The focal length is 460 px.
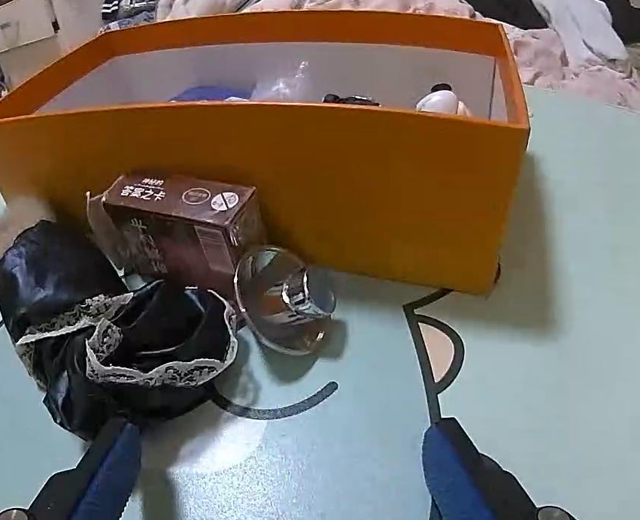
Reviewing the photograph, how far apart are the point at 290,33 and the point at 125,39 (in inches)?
4.63

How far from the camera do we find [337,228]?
166 millimetres

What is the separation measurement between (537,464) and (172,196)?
0.148 meters

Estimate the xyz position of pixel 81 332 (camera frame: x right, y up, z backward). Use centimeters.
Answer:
(-6.9, -2.0, -12.3)

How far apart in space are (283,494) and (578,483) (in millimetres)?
89

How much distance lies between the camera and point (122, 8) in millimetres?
1294

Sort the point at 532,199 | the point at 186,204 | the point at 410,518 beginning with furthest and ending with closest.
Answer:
the point at 532,199 → the point at 186,204 → the point at 410,518

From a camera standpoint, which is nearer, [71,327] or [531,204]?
[71,327]

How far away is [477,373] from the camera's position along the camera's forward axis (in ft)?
0.475

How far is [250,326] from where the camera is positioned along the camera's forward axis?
14.9 centimetres

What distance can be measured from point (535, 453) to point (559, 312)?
0.060 m

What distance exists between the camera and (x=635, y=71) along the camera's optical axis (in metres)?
0.773

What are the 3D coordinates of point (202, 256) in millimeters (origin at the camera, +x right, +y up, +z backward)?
(-40, 1, -158)

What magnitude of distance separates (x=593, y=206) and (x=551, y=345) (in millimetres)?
97

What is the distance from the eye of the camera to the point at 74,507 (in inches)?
2.68

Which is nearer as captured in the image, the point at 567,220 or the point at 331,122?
the point at 331,122

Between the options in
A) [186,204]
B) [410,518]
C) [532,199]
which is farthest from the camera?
[532,199]

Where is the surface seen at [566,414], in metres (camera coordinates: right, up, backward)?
(0.081, -0.047, -0.130)

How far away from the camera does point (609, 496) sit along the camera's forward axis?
0.107 meters

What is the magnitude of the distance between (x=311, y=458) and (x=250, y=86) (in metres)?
0.225

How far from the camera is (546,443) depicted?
12.4cm

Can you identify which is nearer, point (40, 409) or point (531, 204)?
point (40, 409)

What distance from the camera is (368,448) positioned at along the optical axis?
128 millimetres
